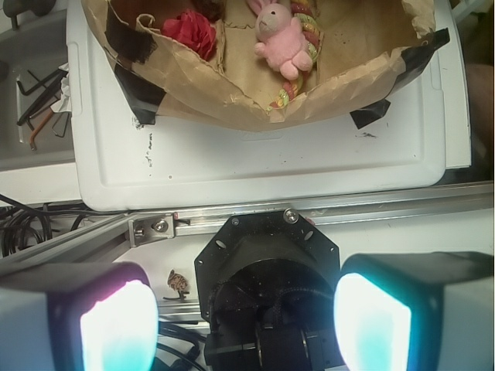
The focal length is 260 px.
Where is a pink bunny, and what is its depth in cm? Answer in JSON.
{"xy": [282, 45], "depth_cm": 24.4}
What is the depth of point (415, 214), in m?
0.28
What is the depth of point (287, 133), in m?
0.27
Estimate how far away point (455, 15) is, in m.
0.27
